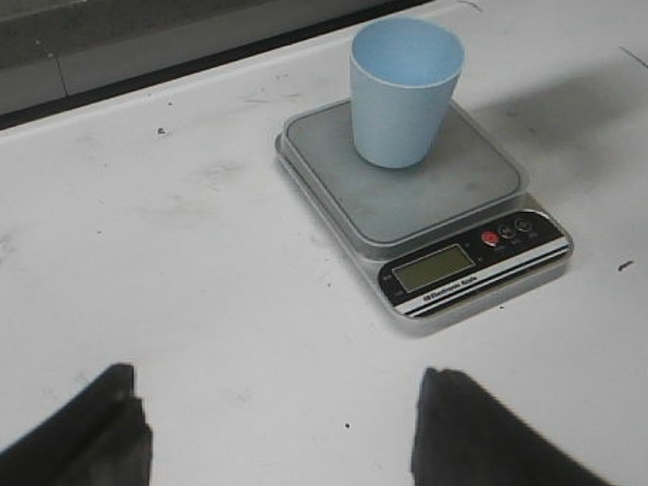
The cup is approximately 6.6 centimetres in width.
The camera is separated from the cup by 48.9 centimetres.
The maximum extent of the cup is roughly 10.1 centimetres.
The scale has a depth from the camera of 48.1 centimetres.
